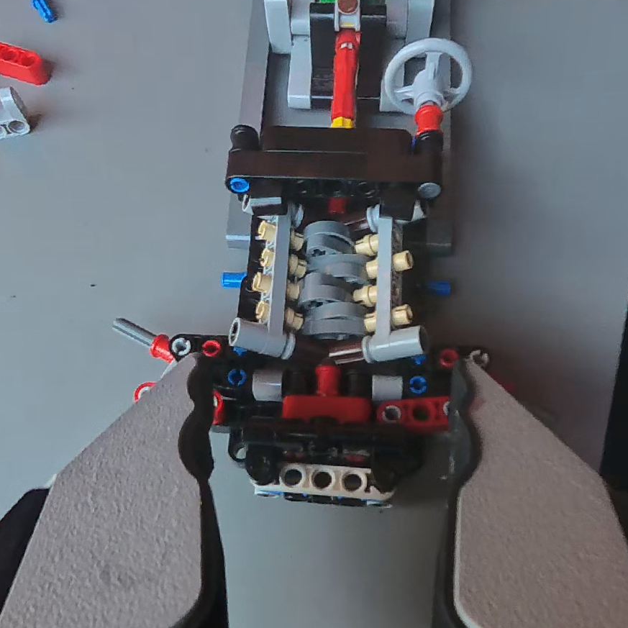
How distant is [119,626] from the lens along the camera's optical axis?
65 millimetres

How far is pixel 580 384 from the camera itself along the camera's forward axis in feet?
0.579

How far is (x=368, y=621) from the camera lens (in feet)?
0.487

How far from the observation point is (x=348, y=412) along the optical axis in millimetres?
147

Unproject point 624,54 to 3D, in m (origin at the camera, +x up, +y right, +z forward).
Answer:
(0.093, 0.117, 0.233)

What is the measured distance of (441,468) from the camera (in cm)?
16.7

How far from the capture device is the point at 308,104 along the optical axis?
0.726 ft

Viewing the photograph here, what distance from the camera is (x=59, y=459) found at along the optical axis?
17.4 centimetres

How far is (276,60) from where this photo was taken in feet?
0.779

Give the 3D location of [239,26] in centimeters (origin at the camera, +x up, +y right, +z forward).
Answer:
(10.6, -2.7, 24.7)

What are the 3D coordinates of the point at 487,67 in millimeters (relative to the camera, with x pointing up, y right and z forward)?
(88, 66, 233)

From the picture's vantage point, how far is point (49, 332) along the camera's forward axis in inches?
7.59
